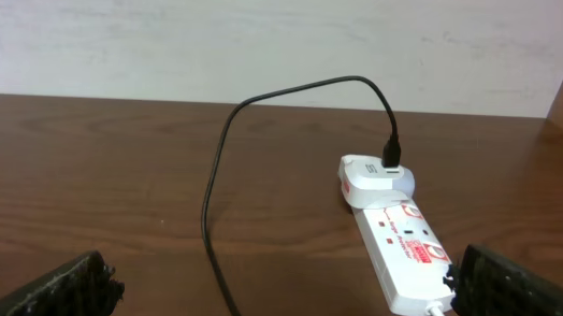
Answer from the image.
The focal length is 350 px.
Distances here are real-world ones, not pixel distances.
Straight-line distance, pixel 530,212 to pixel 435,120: 24cm.
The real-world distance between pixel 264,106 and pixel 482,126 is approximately 38cm.
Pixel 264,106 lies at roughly 60cm from the camera.
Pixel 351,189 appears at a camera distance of 35cm.
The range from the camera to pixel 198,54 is 55cm.
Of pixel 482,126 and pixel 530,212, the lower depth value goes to pixel 530,212.
